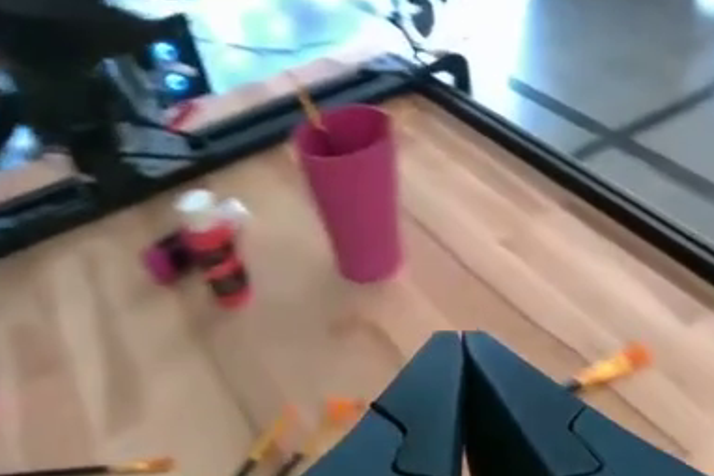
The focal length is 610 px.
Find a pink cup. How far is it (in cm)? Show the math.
Pixel: (361, 124)
Opposite edges: (338, 109), (369, 280)
Span in pixels = √((369 - 338)² + (280 - 109)²) = 174 px
Real span ≈ 14.0 cm
Distance from the camera = focal length · real span / span in pixels = 610 · 14.0 / 174 = 49.1 cm
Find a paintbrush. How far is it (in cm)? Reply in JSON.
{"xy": [161, 465], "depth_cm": 40.5}
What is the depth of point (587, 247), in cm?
51.6
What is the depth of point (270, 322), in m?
0.49
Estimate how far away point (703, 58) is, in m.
2.49
